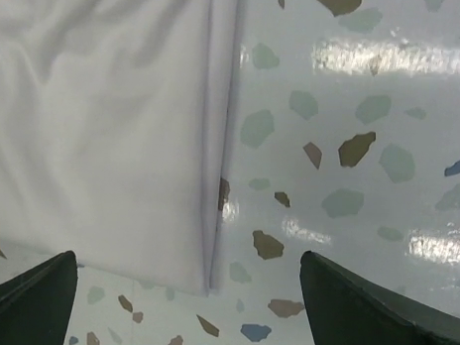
what sideways move puts the gripper in line with the white shirt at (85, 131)?
A) right by 6.6 cm
B) left by 6.6 cm
-> B) left by 6.6 cm
how far do I still have to push forward to be even with the white shirt
A) 4.0 cm
B) 6.8 cm
C) 2.3 cm
D) 11.7 cm
-> D) 11.7 cm
